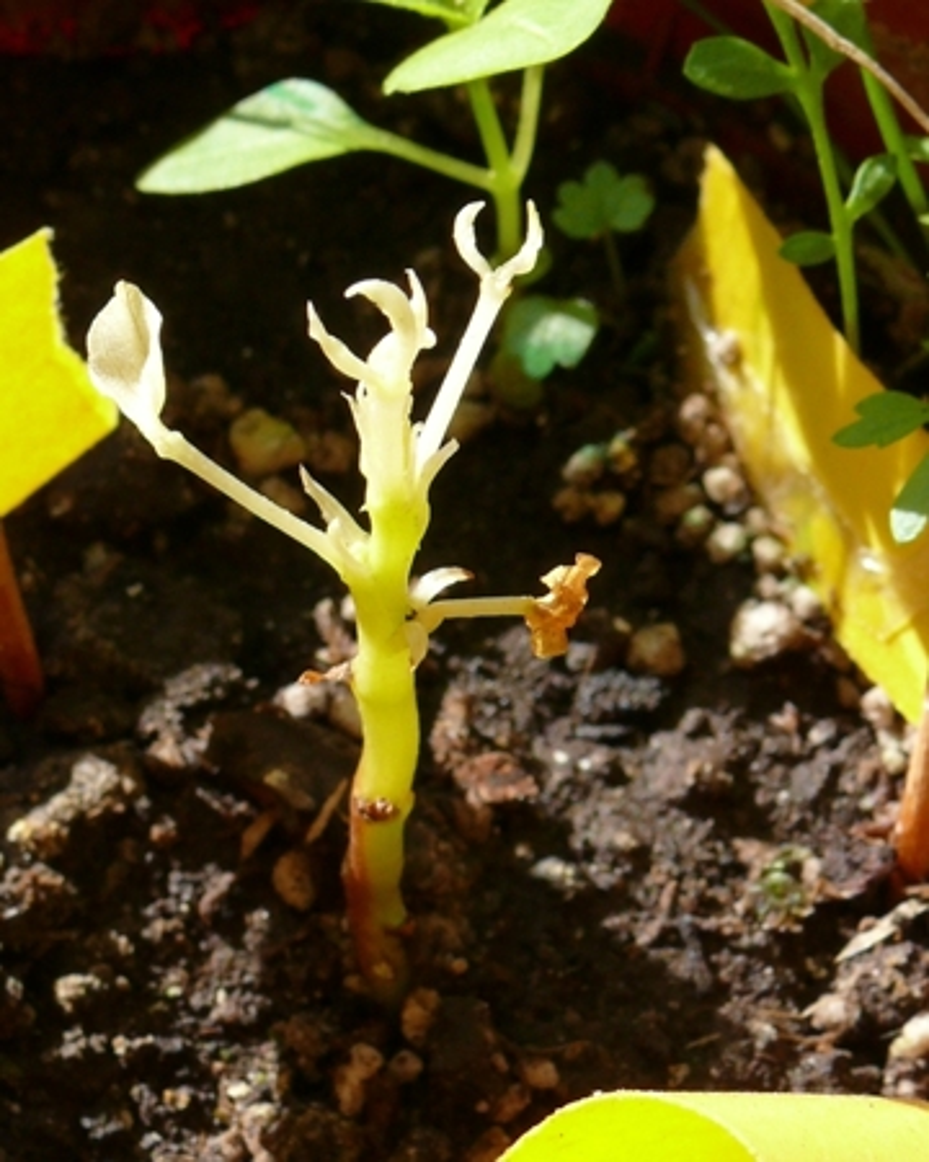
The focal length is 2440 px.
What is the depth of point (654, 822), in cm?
24.4
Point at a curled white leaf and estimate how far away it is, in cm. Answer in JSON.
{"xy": [130, 357], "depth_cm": 18.4}
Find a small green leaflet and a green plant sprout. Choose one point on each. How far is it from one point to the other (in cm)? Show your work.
Small green leaflet: pixel (261, 140), depth ≈ 25.6 cm
Green plant sprout: pixel (367, 553), depth ≈ 18.9 cm
Offset in the image plane ≈ 4.6 cm
Depth offset = 25.6 − 18.9 = 6.7 cm
Total distance = √(offset in the image plane² + depth offset²) = √(4.6² + 6.7²) = 8.1 cm
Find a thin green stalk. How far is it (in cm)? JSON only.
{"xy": [496, 166], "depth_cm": 25.8}
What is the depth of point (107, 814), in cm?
23.0
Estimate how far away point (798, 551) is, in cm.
25.9
